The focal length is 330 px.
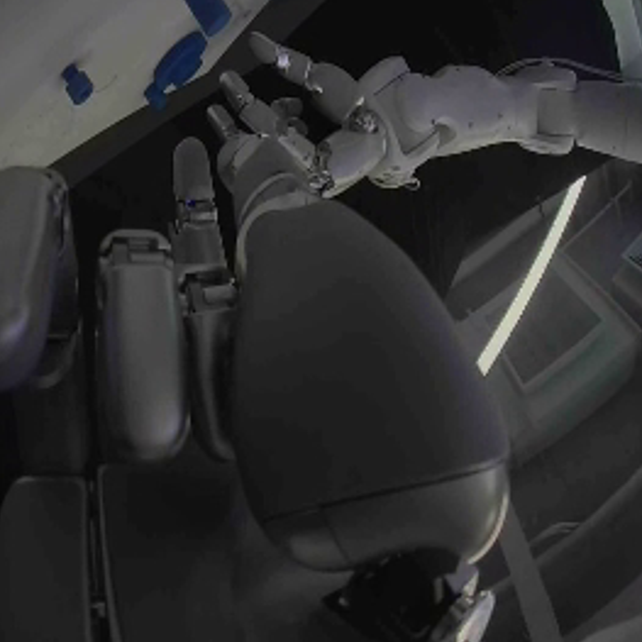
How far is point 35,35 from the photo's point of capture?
0.075 m

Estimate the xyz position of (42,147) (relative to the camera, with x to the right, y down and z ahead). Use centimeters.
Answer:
(-21.5, -9.9, 17.7)

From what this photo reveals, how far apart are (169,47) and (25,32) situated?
19.9 cm

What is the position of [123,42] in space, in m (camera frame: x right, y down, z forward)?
(-0.120, -0.135, 0.146)

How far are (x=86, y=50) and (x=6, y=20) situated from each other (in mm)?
70

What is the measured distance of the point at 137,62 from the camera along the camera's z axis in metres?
0.197

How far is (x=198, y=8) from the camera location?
0.122 meters

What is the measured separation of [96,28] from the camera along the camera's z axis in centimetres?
10.8

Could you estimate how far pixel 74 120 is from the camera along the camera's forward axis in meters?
0.191

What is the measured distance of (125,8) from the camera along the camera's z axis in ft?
0.377

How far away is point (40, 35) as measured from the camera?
0.077 m

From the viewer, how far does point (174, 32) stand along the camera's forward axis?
0.209m

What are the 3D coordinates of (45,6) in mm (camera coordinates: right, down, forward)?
(-101, -90, 67)

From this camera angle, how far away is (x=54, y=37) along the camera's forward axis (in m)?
0.087
